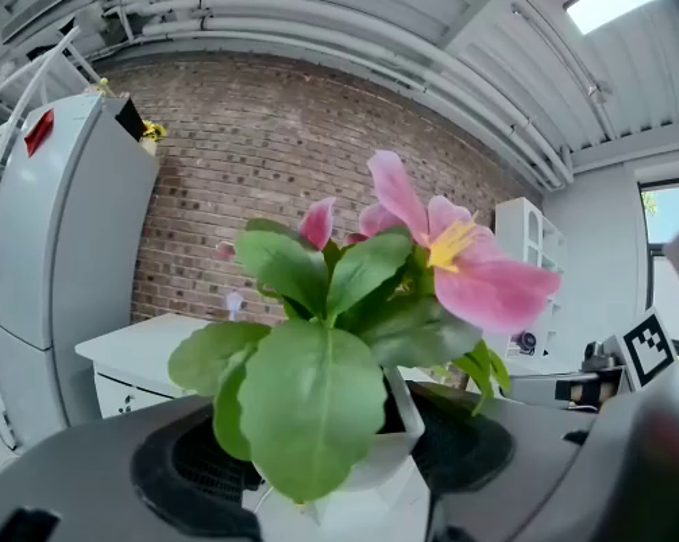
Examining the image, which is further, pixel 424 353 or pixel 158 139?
pixel 158 139

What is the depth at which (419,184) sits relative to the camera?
50.10 inches

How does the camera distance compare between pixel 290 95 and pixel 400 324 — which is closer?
pixel 400 324

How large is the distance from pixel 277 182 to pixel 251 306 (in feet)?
2.22

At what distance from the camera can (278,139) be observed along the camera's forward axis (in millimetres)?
1030

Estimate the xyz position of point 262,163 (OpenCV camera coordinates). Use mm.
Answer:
(-413, -594, 1005)

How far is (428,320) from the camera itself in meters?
0.07

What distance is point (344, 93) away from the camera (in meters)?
1.15

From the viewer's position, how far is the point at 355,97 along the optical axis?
3.844 feet

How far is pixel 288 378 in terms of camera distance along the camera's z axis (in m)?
0.05

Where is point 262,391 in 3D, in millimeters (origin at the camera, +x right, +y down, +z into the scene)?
(-22, 35, 51)

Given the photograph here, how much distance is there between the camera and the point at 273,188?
1020 mm

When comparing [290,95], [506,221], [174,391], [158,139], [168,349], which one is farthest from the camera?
[506,221]

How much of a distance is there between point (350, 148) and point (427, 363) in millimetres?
1327

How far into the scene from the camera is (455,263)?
0.08m

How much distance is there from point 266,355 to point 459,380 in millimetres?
1789

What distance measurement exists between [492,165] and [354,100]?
1.34 metres

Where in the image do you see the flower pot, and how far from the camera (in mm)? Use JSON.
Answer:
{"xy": [397, 453], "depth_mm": 64}
